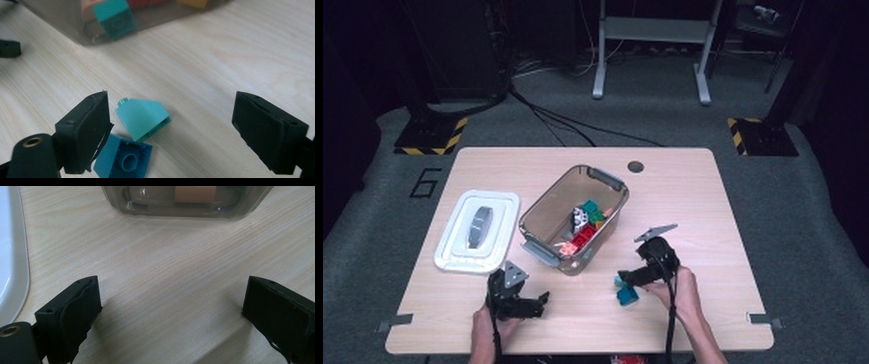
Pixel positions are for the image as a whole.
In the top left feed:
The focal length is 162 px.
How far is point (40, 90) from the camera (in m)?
0.18
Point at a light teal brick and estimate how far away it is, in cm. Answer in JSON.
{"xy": [143, 118], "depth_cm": 12.0}
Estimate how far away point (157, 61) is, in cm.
16.8
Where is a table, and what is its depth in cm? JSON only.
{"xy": [231, 55], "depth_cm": 15.8}
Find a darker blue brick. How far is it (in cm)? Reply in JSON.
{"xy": [123, 159], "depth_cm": 12.1}
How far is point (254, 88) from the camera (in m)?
0.15
